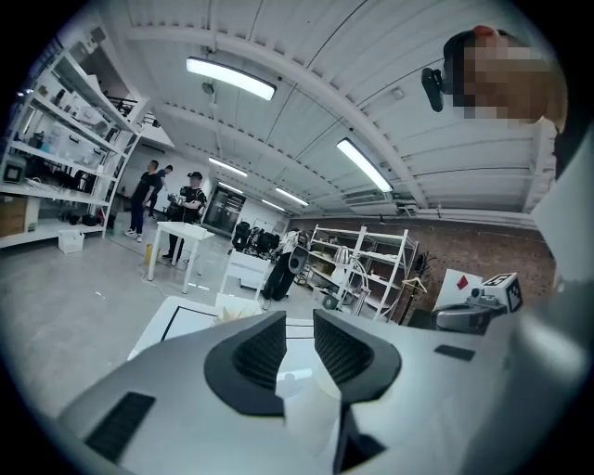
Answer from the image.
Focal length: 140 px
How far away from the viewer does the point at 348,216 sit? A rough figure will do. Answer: 4.3 metres
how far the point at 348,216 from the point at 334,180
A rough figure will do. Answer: 1.5 metres
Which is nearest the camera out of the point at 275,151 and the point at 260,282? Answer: The point at 260,282
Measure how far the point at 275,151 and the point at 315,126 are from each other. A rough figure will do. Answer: 1.3 metres
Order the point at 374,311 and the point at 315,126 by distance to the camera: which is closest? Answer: The point at 315,126
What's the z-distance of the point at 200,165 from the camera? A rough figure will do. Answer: 4.2 metres
